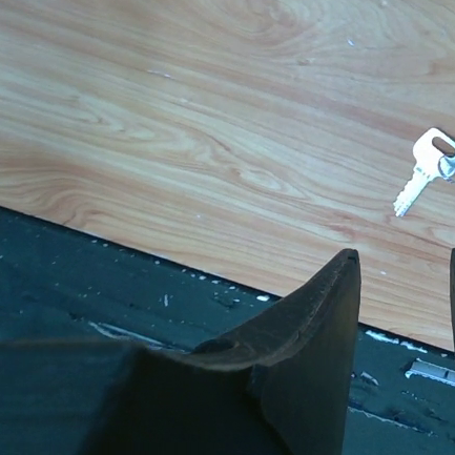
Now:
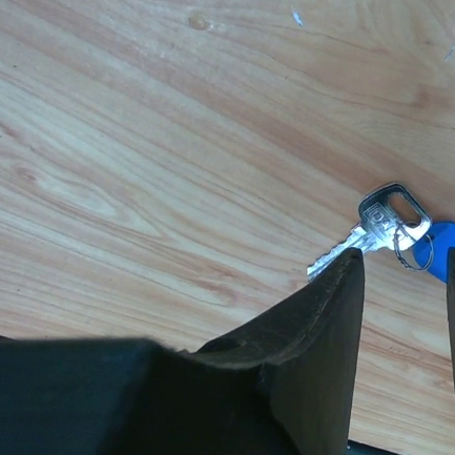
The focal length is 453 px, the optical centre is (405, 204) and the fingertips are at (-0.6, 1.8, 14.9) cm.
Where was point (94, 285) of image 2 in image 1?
[275, 238]
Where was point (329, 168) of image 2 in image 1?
[390, 129]
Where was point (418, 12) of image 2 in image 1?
[415, 17]
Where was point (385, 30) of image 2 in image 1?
[399, 34]
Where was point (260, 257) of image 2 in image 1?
[363, 201]
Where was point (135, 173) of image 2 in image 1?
[285, 159]
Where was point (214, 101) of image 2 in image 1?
[318, 103]
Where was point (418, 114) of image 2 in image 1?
[435, 78]
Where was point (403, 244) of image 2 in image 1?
[449, 172]
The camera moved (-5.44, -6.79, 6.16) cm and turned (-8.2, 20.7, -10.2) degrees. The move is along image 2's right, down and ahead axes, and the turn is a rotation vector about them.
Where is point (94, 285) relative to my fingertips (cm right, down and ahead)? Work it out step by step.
Match in image 1: (275, 238)
Lens distortion: small
With the camera's turn undone = (275, 238) rotated by (8.2, -20.7, 10.2) degrees = (68, 128)
Disparity in y = 128 - 285 = -157 px
Pixels from centre = 128 - 204 = -76 px
Depth = (focal length · move down - pixels from centre · move ahead) / disparity = (453 · (-6.79) - (-76) · 6.16) / (-157) = (-3075.87 - (-468.16)) / (-157) = -2607.71 / (-157) = 16.6 cm
Right of the camera ≈ -11.6 cm
Down from the camera ≈ 3.0 cm
From the fingertips = (right, down, depth) - fingertips = (-11.6, 3.0, 16.6) - (-0.6, 1.8, 14.9) = (-11.0, 1.2, 1.7) cm
Between the fingers? no
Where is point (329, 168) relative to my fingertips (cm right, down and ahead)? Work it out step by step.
Match in image 1: (390, 129)
Lens distortion: small
With the camera's turn undone = (390, 129) rotated by (8.2, -20.7, 10.2) degrees = (235, 34)
Disparity in y = 34 - 168 = -134 px
Pixels from centre = 34 - 204 = -170 px
Depth = (focal length · move down - pixels from centre · move ahead) / disparity = (453 · (-6.79) - (-170) · 6.16) / (-134) = (-3075.87 - (-1047.2)) / (-134) = -2028.67 / (-134) = 15.1 cm
Right of the camera = (x - centre x) · depth / focal length = (329 - 405) · 15.1 / 453 = -2.5 cm
Down from the camera = (y - centre y) · depth / focal length = (168 - 204) · 15.1 / 453 = -1.2 cm
From the fingertips = (right, down, depth) - fingertips = (-2.5, -1.2, 15.1) - (-0.6, 1.8, 14.9) = (-1.9, -3.0, 0.2) cm
Between the fingers? no
